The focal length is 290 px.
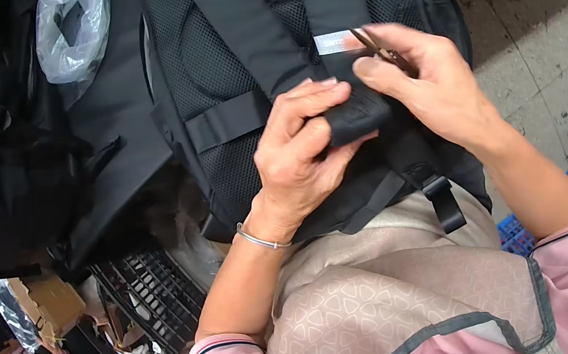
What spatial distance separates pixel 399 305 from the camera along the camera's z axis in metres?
0.18

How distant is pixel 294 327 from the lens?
0.733 feet

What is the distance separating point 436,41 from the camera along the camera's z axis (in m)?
0.17

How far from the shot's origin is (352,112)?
0.668 feet

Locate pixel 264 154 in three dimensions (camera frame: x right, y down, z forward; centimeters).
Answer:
(-1.5, -1.7, 22.1)

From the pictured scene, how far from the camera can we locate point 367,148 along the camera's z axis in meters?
0.30

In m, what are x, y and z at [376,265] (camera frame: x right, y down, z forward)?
(0.094, 0.095, 0.279)

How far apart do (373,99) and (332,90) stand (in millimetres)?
32

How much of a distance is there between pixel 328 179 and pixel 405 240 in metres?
0.15

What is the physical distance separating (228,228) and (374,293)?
18.2 centimetres

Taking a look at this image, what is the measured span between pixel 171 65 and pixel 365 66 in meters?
0.21

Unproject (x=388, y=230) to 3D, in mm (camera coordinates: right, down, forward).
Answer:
(126, 67, 327)

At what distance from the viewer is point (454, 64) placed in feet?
0.55

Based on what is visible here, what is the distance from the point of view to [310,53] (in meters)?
0.28

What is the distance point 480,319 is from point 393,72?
0.613 feet

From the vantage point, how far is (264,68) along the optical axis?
10.11 inches

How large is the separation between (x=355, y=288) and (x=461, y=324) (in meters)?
0.09

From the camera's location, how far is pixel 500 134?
0.542 feet
